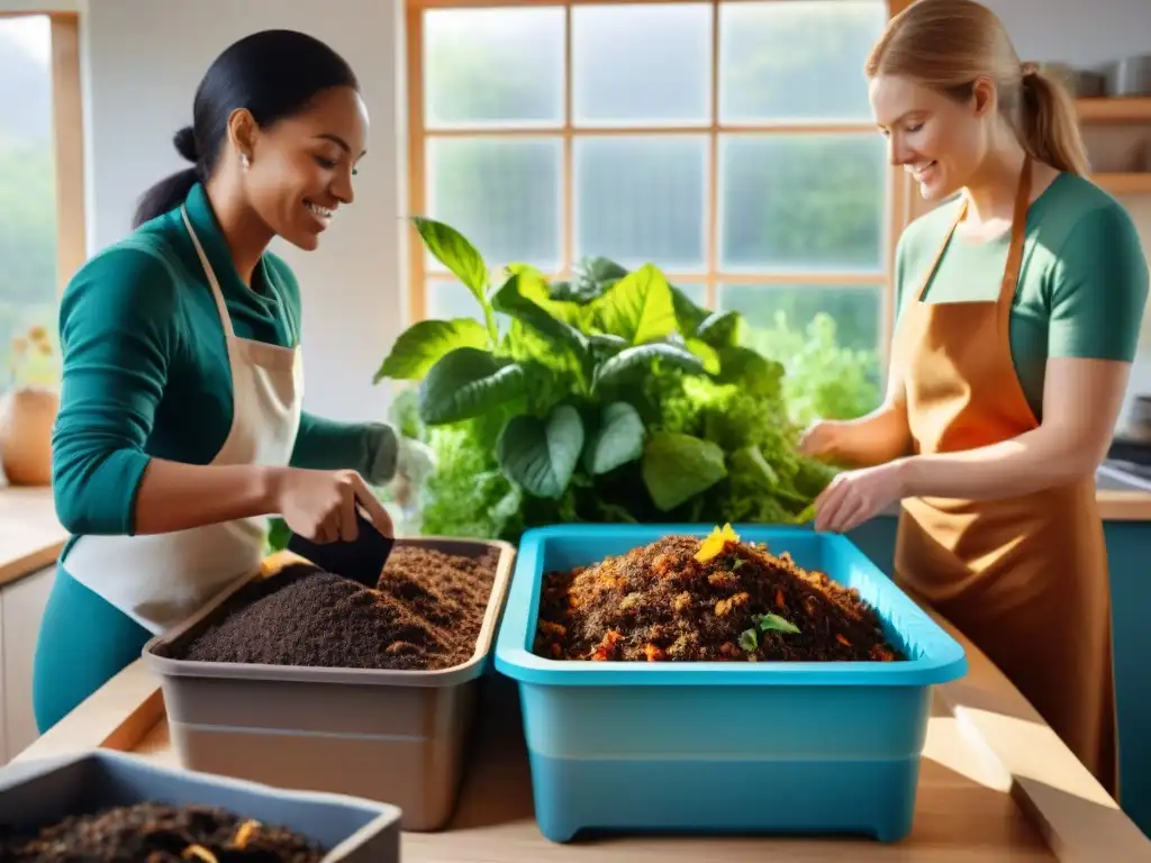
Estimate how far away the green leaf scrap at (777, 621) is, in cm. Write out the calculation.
Opposite edges: (755, 621), (796, 624)
Real size ≈ 3.4 cm
Size in pixels = √((796 - 755)² + (624 - 621)²) = 41 px
Focal length ≈ 1080 px
Distance = focal length × real size / size in pixels = 1080 × 3.4 / 41 = 89.6 cm
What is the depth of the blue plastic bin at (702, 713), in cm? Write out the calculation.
Opposite edges: (495, 663), (969, 666)
Real size ≈ 35.3 cm
Size in pixels = √((969 - 495)² + (666 - 663)²) = 474 px
Distance = focal length × real size / size in pixels = 1080 × 35.3 / 474 = 80.4 cm
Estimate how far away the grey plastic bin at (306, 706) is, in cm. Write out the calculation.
Opposite edges: (144, 655), (489, 655)
Real size ≈ 26.0 cm
Size in pixels = 489 - 144 = 345 px
Distance = focal length × real size / size in pixels = 1080 × 26.0 / 345 = 81.4 cm
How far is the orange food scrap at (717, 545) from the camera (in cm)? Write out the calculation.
Opposite edges: (694, 558), (734, 530)
Real size ≈ 4.4 cm
Size in pixels = √((734 - 694)² + (558 - 530)²) = 49 px
Distance = focal length × real size / size in pixels = 1080 × 4.4 / 49 = 97.0 cm
